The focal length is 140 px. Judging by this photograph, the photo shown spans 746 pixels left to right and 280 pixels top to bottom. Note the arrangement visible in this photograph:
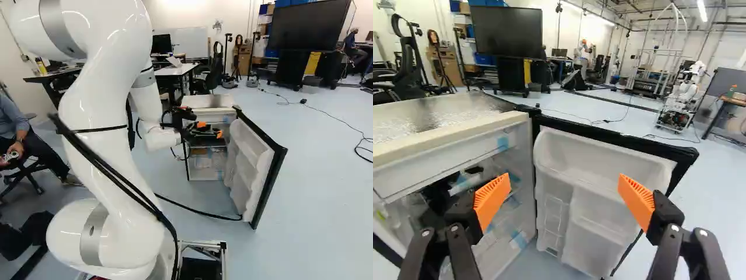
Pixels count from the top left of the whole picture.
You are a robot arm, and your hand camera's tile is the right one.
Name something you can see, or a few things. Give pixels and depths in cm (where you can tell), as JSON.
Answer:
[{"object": "door", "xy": [592, 193], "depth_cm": 43.4}, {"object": "fridge cabinet", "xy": [448, 148]}]

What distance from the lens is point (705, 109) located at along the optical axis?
8.831 ft

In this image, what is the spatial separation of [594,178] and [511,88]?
392.4 centimetres

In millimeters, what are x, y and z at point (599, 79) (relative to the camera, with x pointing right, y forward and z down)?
(1895, 7745, -3794)

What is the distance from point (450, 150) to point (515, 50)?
3502mm

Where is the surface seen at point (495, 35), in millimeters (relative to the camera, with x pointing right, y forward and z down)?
(-1449, 2822, -2316)

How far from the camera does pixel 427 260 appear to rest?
3.28 inches

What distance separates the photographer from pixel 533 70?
4162 millimetres

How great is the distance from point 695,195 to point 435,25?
5817 millimetres

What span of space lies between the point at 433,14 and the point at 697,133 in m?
6.388

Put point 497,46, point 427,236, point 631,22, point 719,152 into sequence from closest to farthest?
1. point 427,236
2. point 719,152
3. point 497,46
4. point 631,22

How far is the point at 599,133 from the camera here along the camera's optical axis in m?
0.377

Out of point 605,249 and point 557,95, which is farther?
point 557,95

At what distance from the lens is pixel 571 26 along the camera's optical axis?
6.006 metres

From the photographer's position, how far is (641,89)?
5295 millimetres

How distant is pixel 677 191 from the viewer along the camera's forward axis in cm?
135.9

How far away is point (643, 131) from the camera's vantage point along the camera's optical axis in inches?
102.90

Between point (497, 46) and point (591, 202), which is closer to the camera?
point (591, 202)
